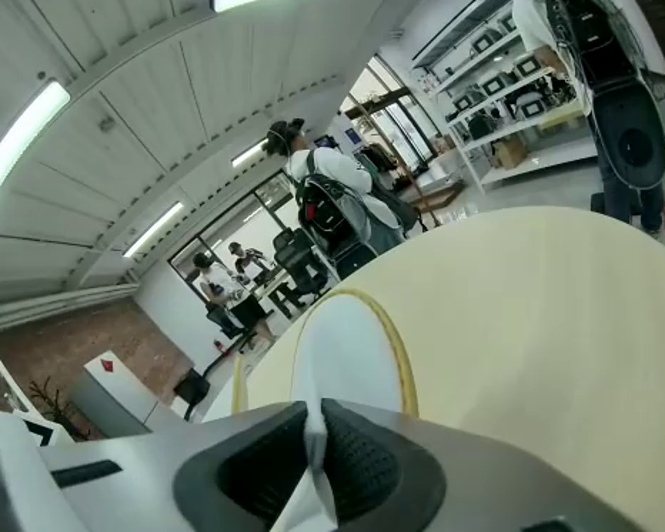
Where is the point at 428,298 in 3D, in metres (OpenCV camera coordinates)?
(0.204, 0.065, 0.434)

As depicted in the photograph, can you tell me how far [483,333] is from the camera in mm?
280

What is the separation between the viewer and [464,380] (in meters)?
0.240

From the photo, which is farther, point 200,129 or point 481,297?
point 200,129

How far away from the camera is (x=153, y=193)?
253.3cm

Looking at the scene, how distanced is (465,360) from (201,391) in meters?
4.409

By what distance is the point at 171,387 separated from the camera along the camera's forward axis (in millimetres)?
2911

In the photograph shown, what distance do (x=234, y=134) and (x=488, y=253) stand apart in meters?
3.761

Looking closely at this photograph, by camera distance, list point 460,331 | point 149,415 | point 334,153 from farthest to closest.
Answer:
1. point 149,415
2. point 334,153
3. point 460,331

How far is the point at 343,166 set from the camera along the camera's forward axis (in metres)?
1.153

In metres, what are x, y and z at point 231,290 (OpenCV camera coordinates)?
(-1.236, 0.280, 2.476)

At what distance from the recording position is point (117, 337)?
2.591 m

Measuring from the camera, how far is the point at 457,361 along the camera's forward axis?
272mm

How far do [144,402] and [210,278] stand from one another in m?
1.684

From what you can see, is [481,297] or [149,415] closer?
[481,297]

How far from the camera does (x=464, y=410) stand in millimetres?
207

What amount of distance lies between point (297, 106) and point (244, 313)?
3.671 m

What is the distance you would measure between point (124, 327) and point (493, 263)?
5.062 meters

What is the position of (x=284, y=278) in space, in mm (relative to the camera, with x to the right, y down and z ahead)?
(-615, 159, 2729)

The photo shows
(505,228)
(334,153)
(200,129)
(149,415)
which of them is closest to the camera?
(505,228)

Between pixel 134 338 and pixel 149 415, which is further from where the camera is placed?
pixel 134 338

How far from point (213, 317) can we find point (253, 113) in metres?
3.744

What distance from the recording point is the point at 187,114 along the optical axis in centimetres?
203.8
